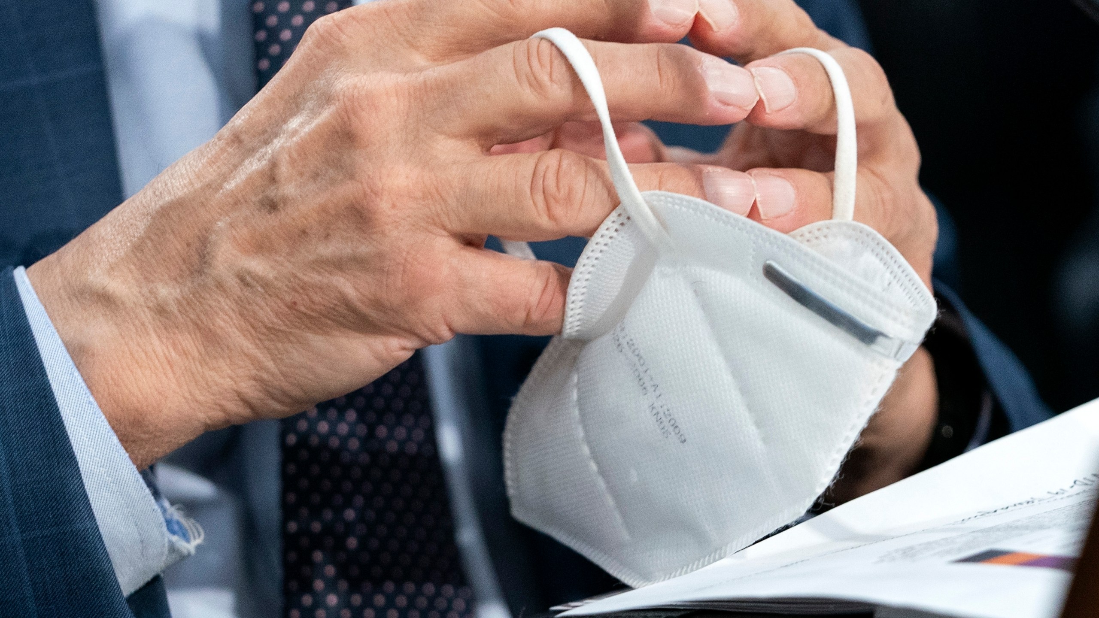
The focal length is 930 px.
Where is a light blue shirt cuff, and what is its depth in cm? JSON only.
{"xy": [109, 468], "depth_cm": 22.1}
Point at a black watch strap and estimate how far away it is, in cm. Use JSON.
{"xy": [958, 392], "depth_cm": 31.0}
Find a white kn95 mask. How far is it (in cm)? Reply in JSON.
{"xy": [705, 368], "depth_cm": 22.0}
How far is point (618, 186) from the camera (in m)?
0.212
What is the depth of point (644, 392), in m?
0.231
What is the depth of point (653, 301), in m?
0.224
